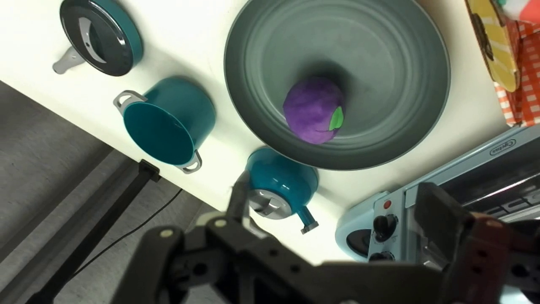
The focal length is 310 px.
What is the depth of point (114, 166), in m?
1.142
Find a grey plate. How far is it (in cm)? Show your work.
Position in the image: (364, 42)
Opposite edges: (227, 84), (449, 84)
Size in the image = 449 - 227 = 222 px
Actual size ~ 25.5 cm
Depth = focal length * actual size / size in the image = 310 * 25.5 / 222 = 35.6 cm
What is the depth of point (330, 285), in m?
0.076
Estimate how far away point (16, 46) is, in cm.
55.8
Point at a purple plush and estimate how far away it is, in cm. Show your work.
Position in the image: (314, 100)
Opposite edges: (313, 77), (313, 143)
Size in the image = 143 - 77 = 66 px
Actual size ~ 7.6 cm
Depth = focal length * actual size / size in the image = 310 * 7.6 / 66 = 35.7 cm
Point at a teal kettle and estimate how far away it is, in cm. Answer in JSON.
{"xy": [284, 180], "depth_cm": 47.1}
